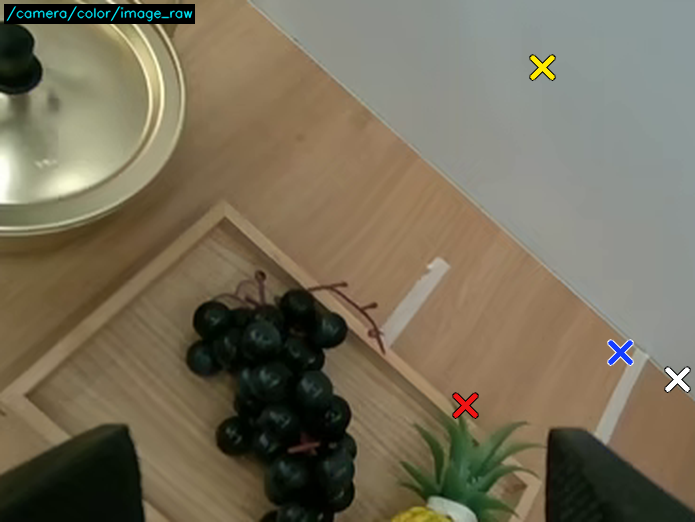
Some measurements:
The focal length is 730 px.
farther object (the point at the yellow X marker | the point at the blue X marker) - the point at the blue X marker
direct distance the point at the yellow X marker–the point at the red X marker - 22 cm
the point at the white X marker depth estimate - 53 cm
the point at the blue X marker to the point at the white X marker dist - 5 cm
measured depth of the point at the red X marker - 47 cm
